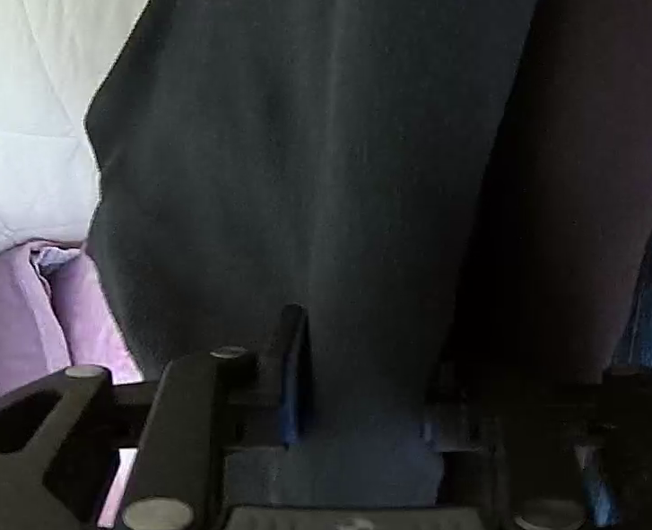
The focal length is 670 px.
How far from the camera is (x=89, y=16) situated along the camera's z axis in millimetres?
426

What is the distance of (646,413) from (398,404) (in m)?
0.042

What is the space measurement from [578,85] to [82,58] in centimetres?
43.4

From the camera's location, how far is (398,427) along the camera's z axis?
0.111m

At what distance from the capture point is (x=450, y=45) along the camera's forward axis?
0.095m

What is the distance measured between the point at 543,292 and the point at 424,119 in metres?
0.037

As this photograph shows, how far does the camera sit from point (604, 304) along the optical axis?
108 millimetres

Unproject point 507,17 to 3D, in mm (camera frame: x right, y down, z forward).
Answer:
(27, -37, 94)

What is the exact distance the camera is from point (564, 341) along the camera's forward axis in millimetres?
110

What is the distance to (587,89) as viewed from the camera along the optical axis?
0.101 meters

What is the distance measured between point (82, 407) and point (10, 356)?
65.4 cm

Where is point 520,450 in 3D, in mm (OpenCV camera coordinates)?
(23, 23, 78)

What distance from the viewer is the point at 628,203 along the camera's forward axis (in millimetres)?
103

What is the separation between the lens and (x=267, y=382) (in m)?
0.110

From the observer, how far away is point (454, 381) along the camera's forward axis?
0.356ft

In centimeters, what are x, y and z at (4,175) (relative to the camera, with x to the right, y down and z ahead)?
(-29.0, -7.3, 55.0)
